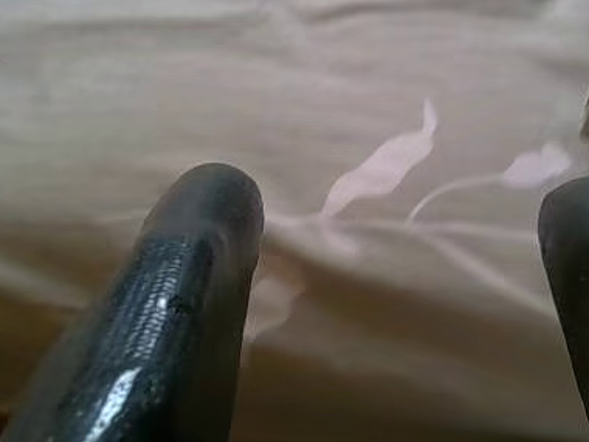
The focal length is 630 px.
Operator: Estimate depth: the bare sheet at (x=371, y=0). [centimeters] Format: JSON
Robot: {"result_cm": 31.5}
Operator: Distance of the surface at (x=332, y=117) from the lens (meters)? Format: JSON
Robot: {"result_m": 0.291}
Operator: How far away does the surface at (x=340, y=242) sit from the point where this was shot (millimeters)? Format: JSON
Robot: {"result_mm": 269}
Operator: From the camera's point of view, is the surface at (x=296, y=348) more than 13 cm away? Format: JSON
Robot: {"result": true}
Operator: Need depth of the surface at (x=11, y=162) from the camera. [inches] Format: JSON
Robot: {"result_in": 12.2}
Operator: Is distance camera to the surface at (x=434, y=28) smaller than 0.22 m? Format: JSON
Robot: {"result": false}
